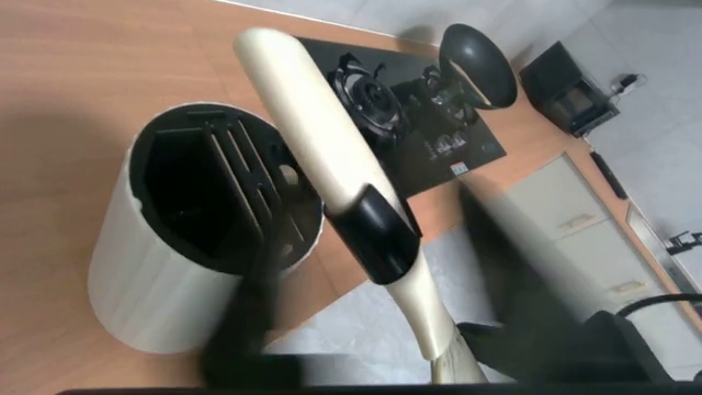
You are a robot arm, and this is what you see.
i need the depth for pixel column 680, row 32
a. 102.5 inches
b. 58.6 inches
b
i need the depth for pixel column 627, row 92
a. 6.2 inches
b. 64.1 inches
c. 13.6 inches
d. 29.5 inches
b
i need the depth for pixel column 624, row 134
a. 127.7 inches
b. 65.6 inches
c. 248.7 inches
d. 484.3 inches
b
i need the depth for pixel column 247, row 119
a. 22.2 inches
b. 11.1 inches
b
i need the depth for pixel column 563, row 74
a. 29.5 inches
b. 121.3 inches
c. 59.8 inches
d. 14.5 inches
c
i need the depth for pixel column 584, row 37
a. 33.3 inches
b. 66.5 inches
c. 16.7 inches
b
